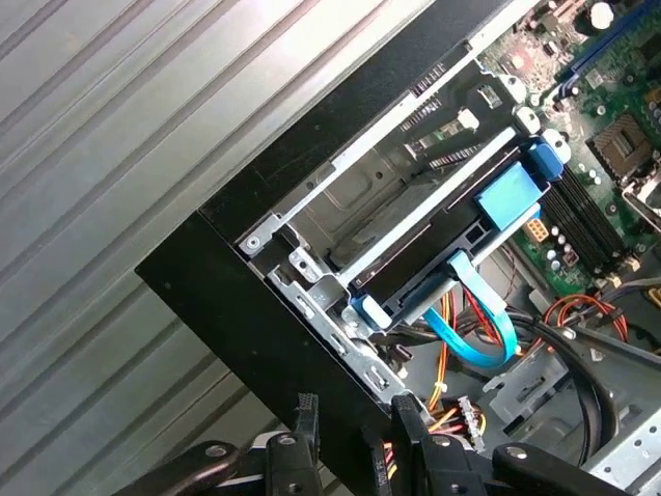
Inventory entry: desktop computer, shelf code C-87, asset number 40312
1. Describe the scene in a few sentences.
An opened computer case with a black outer edge lies on a ridged, silvery-grey surface. Inside it are a metal drive bay, a circuit board and bundles of coloured and black cables. Black gripper parts reach in from the bottom of the view.
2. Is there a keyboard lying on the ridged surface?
No, there is no keyboard on the ridged surface.
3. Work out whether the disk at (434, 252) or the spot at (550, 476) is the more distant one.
the disk at (434, 252)
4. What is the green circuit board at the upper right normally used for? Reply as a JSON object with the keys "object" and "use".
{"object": "motherboard", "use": "connecting the main parts of a computer so they can work together"}
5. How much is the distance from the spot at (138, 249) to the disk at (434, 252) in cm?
24.5 centimetres
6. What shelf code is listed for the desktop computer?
The shelf code listed is C-87.
